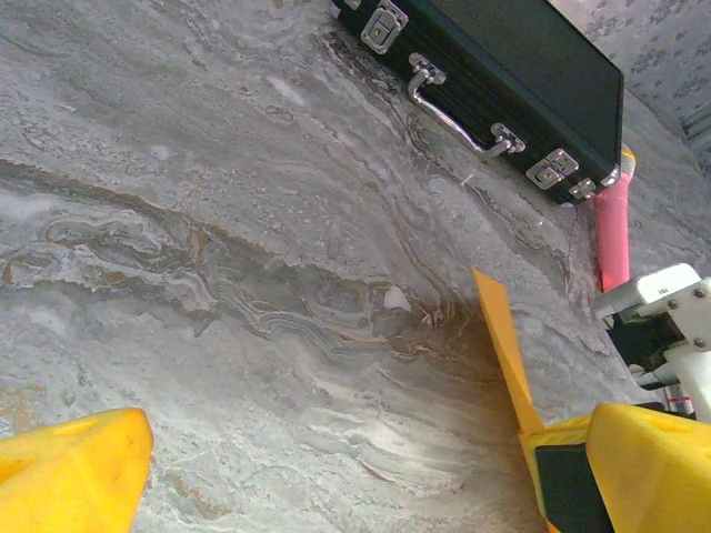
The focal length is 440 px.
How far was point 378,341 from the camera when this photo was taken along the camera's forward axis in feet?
0.94

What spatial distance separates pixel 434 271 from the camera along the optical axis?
33.3cm

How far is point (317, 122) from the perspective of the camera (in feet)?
1.10

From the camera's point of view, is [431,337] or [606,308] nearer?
[606,308]

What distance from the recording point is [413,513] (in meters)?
0.25

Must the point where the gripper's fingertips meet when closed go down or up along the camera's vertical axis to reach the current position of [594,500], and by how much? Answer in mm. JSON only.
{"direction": "down", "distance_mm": 63}

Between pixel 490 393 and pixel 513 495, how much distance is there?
6.7 centimetres

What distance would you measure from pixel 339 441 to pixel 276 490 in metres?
0.04

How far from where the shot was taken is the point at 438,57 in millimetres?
365

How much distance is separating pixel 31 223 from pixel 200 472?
151mm

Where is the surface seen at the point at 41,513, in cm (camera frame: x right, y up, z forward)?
(-4.8, -3.7, 6.4)

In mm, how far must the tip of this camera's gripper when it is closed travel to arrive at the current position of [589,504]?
149

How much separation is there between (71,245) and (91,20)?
160mm

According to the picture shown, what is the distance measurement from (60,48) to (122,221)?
121 millimetres

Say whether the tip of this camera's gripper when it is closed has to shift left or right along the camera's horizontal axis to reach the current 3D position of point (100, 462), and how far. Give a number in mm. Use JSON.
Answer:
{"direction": "left", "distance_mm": 48}

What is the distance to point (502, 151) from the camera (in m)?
0.39

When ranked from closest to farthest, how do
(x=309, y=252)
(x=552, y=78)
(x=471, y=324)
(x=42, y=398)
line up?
(x=42, y=398), (x=309, y=252), (x=471, y=324), (x=552, y=78)

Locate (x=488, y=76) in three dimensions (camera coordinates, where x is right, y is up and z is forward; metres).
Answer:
(0.106, 0.160, 0.362)

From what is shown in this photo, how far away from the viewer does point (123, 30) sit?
0.29 meters

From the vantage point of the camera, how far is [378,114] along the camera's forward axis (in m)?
0.37

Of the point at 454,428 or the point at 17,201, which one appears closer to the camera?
the point at 17,201

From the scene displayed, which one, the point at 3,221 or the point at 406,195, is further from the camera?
the point at 406,195

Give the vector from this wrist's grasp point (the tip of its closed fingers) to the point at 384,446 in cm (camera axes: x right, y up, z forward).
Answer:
(1.3, -7.3, 16.8)

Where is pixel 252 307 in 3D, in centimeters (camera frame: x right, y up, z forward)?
(-6.4, -2.3, 25.6)

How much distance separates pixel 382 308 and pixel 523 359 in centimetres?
13.0

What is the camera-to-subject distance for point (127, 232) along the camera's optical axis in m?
0.24

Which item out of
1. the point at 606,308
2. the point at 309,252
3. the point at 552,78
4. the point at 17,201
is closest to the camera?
the point at 606,308
